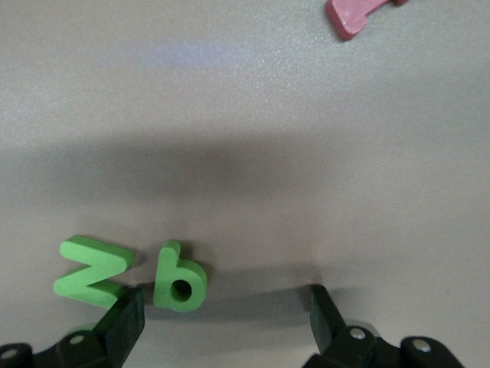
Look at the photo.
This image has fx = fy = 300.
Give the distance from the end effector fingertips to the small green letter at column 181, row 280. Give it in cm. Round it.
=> 3
